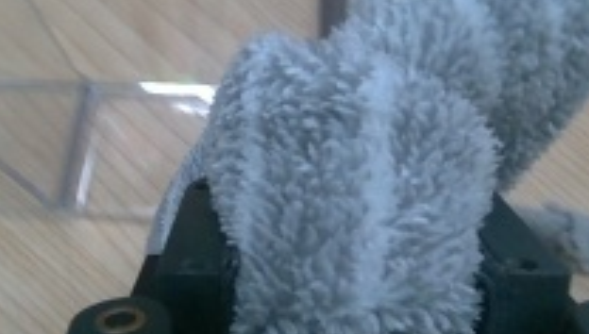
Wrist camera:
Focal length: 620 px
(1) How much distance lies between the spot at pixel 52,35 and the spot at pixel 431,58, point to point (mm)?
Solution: Approximately 162 mm.
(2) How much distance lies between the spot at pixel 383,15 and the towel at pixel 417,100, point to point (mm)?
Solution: Approximately 15 mm.
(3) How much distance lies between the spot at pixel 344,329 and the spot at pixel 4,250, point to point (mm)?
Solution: Approximately 140 mm.
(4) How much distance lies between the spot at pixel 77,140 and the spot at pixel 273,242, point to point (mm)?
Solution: Approximately 134 mm.
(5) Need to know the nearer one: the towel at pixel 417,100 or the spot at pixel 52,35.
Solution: The towel at pixel 417,100 is closer.
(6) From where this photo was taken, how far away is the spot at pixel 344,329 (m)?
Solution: Somewhere near 0.075 m.
